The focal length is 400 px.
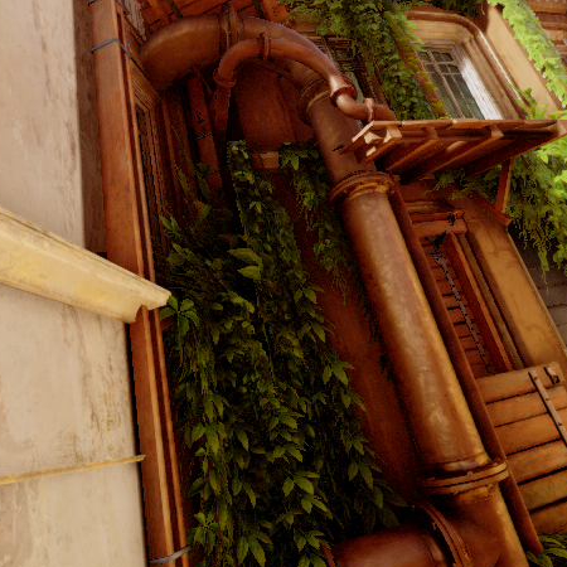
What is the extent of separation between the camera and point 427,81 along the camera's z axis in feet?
21.6

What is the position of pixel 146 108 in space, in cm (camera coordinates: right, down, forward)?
(-171, -219, 505)

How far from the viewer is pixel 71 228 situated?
7.46 ft

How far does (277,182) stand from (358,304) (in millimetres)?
1749

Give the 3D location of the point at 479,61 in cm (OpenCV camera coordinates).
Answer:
(363, -411, 744)

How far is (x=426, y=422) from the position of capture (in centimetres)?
333

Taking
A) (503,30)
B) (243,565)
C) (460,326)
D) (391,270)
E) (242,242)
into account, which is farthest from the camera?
(503,30)

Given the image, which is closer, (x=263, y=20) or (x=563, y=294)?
(x=263, y=20)

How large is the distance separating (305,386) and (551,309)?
3955 mm

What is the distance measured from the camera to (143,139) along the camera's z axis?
16.0 feet

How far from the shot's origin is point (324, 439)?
347 centimetres

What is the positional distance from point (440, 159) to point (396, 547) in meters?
3.91

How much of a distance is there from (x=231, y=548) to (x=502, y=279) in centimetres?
442

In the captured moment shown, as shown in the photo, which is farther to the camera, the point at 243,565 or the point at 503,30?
the point at 503,30

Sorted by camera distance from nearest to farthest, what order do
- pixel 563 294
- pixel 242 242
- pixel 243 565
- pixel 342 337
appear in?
1. pixel 243 565
2. pixel 342 337
3. pixel 242 242
4. pixel 563 294

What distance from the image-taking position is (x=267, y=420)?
2.98m

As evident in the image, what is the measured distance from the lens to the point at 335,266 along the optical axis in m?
4.14

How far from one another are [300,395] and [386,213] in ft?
6.39

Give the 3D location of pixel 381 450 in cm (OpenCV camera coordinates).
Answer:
(89, 152, 367)

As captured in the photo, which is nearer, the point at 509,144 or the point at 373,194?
the point at 373,194

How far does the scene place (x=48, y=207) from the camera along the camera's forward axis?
84.8 inches

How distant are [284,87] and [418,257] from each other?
337cm

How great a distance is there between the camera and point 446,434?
3.24 metres
